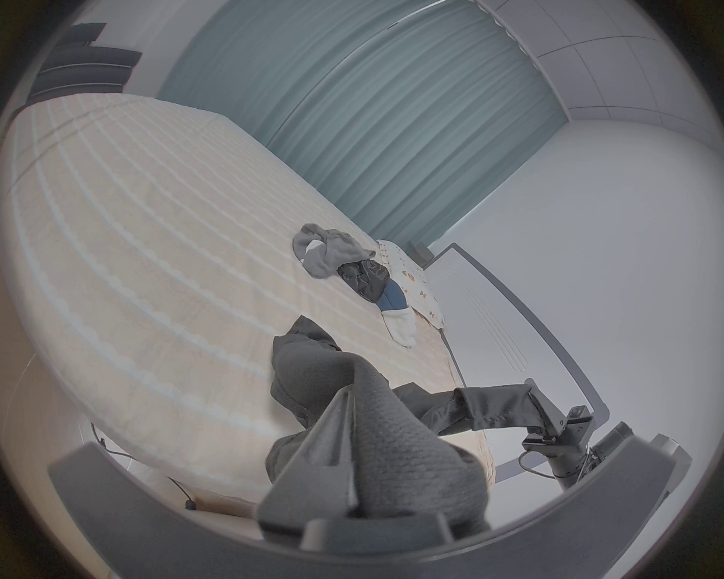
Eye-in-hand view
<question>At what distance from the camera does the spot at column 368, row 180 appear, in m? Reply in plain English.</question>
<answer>From where the picture was taken, the spot at column 368, row 180 is about 1.504 m away.</answer>
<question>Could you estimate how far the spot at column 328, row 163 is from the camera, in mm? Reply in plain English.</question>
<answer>From the lens, the spot at column 328, row 163 is about 1425 mm away.</answer>
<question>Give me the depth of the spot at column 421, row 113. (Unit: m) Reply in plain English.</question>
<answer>Measured from the camera, the spot at column 421, row 113 is 1.191 m away.</answer>
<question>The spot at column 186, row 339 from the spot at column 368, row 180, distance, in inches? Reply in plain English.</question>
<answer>The distance separating the spot at column 186, row 339 and the spot at column 368, row 180 is roughly 65.2 in.</answer>
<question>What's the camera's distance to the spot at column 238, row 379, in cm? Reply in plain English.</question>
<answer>The distance between the lens and the spot at column 238, row 379 is 21.7 cm.</answer>
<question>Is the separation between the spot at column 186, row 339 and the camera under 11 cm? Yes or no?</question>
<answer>No</answer>
